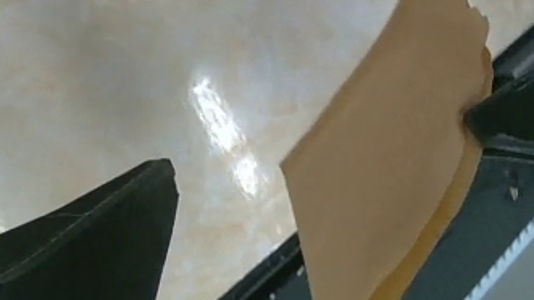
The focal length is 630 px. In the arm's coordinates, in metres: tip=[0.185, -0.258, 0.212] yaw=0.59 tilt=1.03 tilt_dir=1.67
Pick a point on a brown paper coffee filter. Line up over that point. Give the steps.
Brown paper coffee filter: at (381, 171)
Going straight down, the gripper lands at: (107, 136)
Error right in the image ≈ 0.036 m
Error up in the image ≈ -0.004 m
Image right, in the arm's axes = (cos(yaw), sin(yaw)) = (cos(0.59), sin(0.59)) = (0.831, 0.556)
Image up, in the arm's axes = (-sin(yaw), cos(yaw)) = (-0.556, 0.831)
Move = error right · image right + error up · image up = 0.036 · (0.831, 0.556) + (-0.004) · (-0.556, 0.831) = (0.032, 0.017) m
Goal = tip + move = (0.185, -0.258) + (0.032, 0.017) = (0.217, -0.241) m
Distance to move = √(0.032² + 0.017²) = 0.036 m
Already lined up (within 0.02 m)? 0.036 ≥ 0.02, so no
